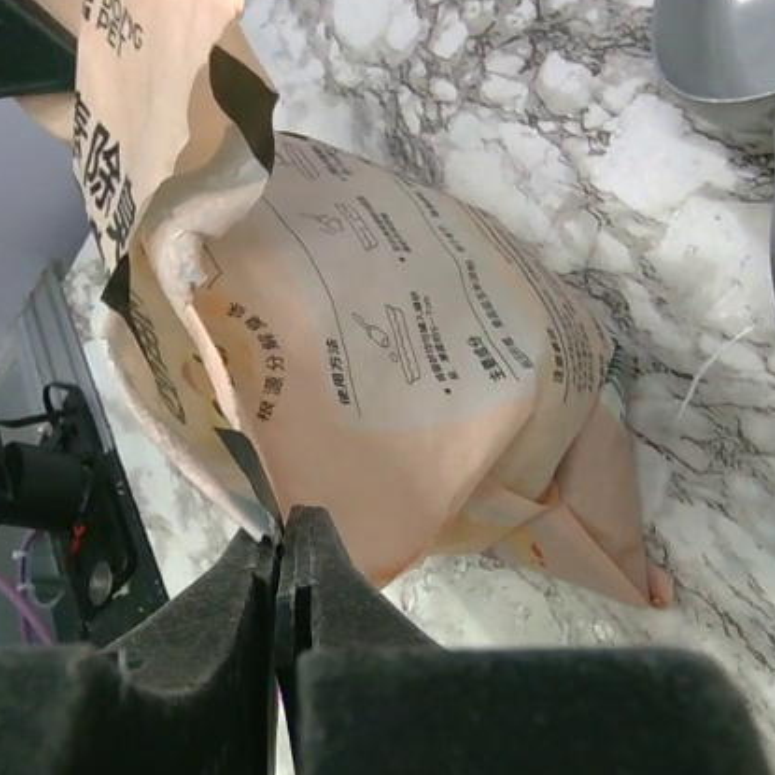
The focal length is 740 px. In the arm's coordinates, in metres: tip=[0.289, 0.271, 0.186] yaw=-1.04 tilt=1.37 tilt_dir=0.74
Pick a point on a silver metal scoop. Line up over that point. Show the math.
Silver metal scoop: at (770, 53)
Going straight down, the gripper lands at: (373, 537)
Gap right in the picture ≈ 0.091 m
Gap up in the picture ≈ 0.190 m
Picture right, in the arm's axes = (cos(yaw), sin(yaw)) = (cos(-1.04), sin(-1.04)) = (0.506, -0.862)
Picture up, in the arm's axes = (-sin(yaw), cos(yaw)) = (0.862, 0.506)
Move = gap right * picture right + gap up * picture up = 0.091 * (0.506, -0.862) + 0.190 * (0.862, 0.506) = (0.210, 0.018) m
Goal = tip + move = (0.289, 0.271) + (0.210, 0.018) = (0.499, 0.289) m
Distance to move = sqrt(0.210^2 + 0.018^2) = 0.211 m
Lined up before moving (within 0.02 m)? 0.211 >= 0.02, so no
